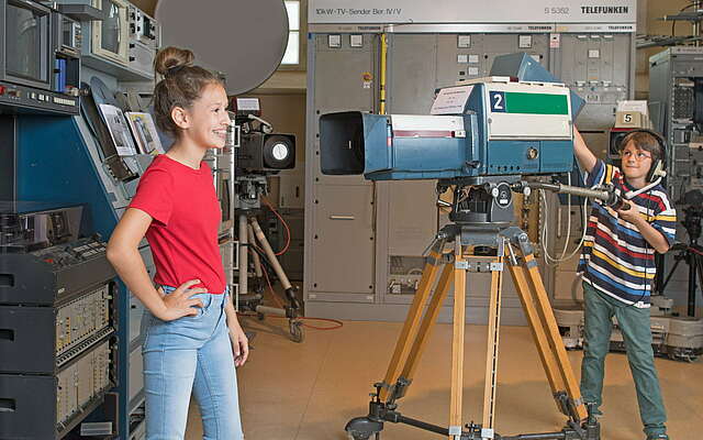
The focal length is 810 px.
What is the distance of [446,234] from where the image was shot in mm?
2992

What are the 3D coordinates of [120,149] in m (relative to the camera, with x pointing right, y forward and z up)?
(-0.87, 3.05, 0.27)

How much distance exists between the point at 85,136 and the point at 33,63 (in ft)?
1.44

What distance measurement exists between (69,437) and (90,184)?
919mm

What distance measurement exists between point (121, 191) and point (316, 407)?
1516 mm

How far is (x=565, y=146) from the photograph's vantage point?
2.93 meters

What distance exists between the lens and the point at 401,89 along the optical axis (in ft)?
19.9

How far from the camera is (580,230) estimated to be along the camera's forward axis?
5.96 metres

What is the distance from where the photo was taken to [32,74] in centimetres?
247

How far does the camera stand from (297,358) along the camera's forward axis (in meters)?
4.91

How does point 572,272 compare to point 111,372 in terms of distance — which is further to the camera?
point 572,272

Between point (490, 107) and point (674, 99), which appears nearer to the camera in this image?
point (490, 107)

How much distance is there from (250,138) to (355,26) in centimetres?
138

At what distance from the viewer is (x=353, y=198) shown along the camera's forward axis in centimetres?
614

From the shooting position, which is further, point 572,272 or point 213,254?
point 572,272

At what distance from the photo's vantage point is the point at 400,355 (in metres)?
3.15

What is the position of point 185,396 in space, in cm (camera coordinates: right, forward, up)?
(-41, 198, -43)

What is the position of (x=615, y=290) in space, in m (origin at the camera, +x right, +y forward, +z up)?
(1.11, 3.41, -0.30)

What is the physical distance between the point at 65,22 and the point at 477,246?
1642 millimetres

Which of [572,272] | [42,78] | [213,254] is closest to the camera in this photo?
[213,254]

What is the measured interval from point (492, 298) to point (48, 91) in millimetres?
1617

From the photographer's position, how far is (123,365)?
2943mm

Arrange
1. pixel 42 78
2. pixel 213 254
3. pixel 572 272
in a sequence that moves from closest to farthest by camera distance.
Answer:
pixel 213 254, pixel 42 78, pixel 572 272
